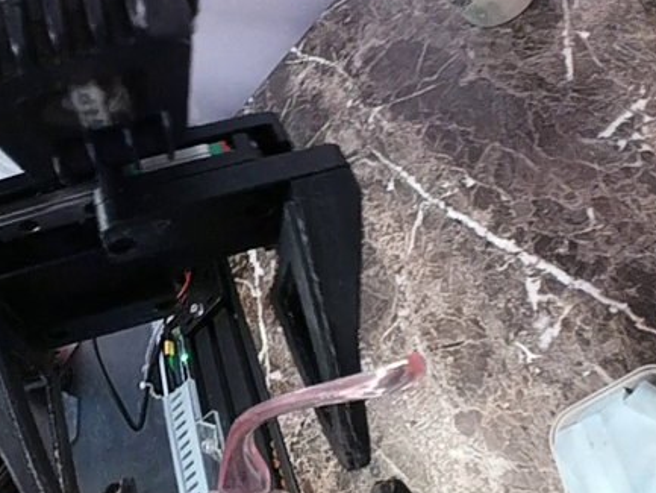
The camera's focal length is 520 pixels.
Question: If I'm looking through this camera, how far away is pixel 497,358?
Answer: 0.284 metres.

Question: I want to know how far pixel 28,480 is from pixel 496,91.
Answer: Looks like 0.370 metres.

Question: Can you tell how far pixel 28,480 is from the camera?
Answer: I'd estimate 0.104 metres.

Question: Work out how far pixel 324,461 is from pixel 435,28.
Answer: Best guess: 0.374 metres.

